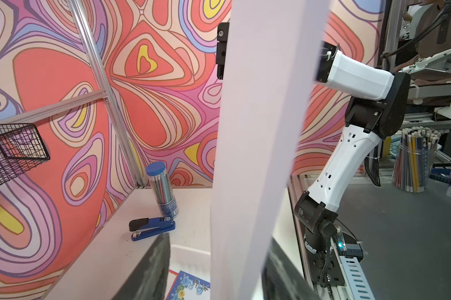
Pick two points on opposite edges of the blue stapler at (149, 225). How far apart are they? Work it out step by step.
Actual span: about 15.2 cm
Endpoints: (130, 231), (173, 220)
Span in pixels = sqrt((173 - 130)^2 + (231 - 220)^2) = 44 px
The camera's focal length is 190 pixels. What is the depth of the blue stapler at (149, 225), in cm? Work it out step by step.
Distance = focal length * actual span / span in pixels = 190 * 15.2 / 44 = 65.6 cm
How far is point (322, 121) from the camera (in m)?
0.697
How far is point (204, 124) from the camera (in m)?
0.813
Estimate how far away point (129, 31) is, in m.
0.732
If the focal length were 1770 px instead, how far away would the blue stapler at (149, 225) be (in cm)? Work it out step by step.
Distance = focal length * actual span / span in pixels = 1770 * 15.2 / 44 = 611.5 cm
